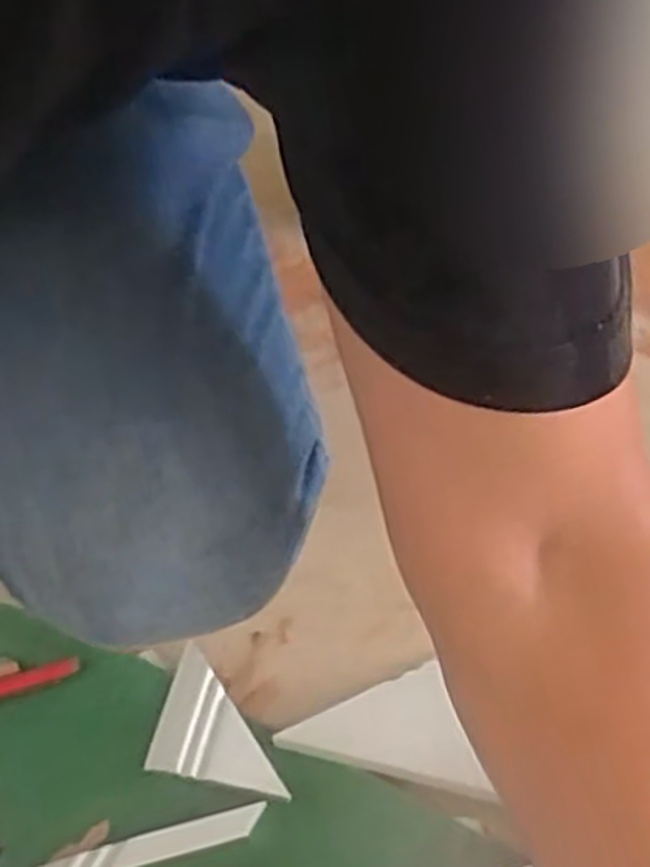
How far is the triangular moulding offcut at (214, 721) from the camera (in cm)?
59.9
